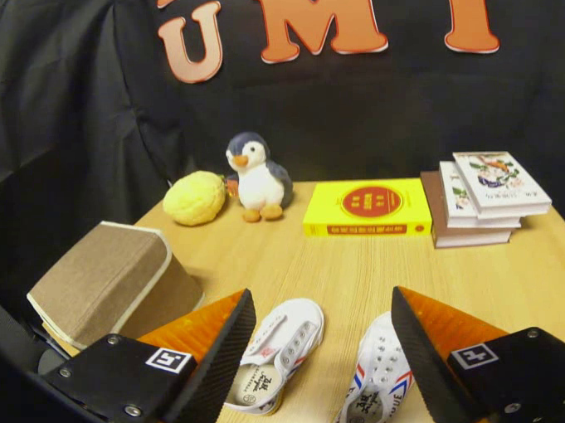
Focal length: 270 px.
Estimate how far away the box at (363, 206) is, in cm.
59.9
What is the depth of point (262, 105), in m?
0.827
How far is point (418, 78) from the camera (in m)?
0.645
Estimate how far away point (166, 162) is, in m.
1.071
